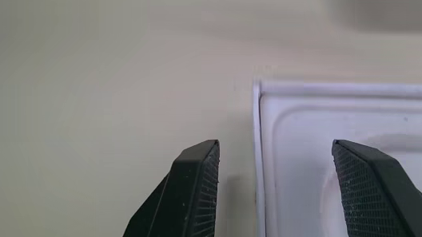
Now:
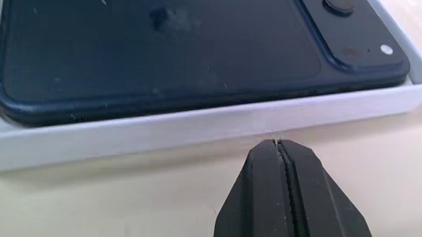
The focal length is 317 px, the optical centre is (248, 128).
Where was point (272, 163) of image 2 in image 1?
on the gripper
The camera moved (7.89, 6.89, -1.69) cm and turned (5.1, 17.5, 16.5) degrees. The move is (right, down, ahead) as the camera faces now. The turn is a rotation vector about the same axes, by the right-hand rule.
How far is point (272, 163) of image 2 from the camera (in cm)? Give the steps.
In image 1: it moves with the camera, so can't triangulate
Depth by eye ≈ 7.8 cm
